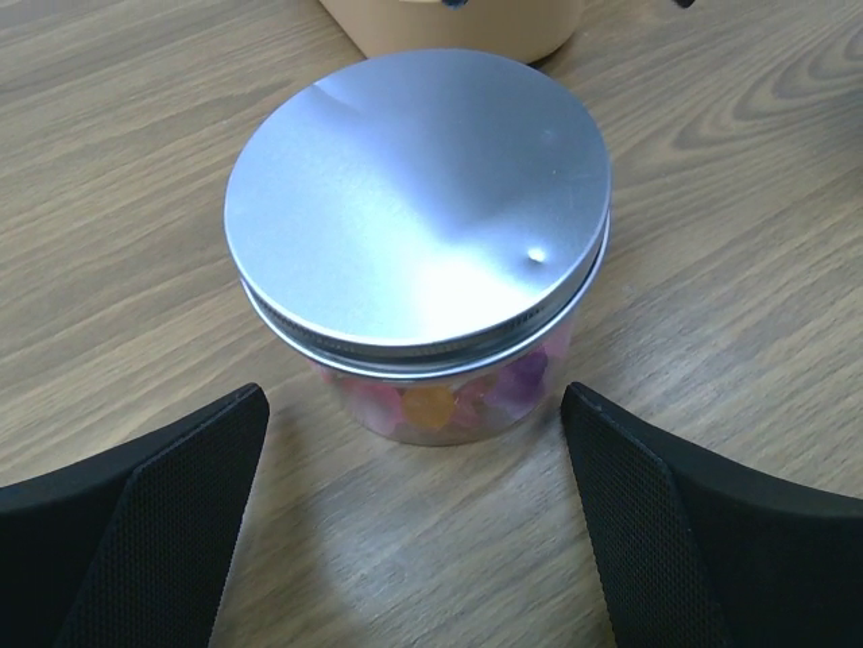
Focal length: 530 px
- Depth estimate for the silver screw lid seen at x=418, y=203, please. Give it in inches. Round it. Answer in JSON.
- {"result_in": 4}
- How far is the candies seen at x=447, y=401 from the end of the gripper fingers? Give it in inches. Round it. Answer in JSON.
- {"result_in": 1}
